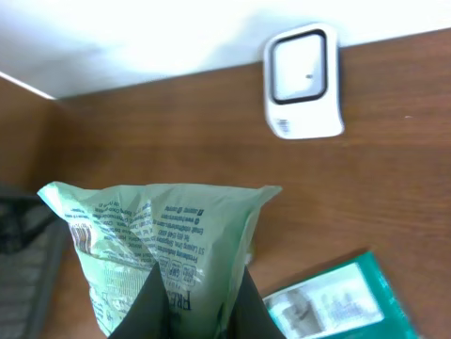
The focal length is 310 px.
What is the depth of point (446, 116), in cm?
33.7
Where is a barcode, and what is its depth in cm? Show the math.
Position in the image: (79, 230)
Opposite edges: (80, 224), (80, 250)
Span in the image = 250 - 224 = 26 px
Real span ≈ 1.1 cm
Depth = focal length · real span / span in the image = 310 · 1.1 / 26 = 13.1 cm
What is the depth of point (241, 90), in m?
0.52
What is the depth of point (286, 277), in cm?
38.5
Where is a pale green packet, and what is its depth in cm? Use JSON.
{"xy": [115, 226], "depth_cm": 10.9}
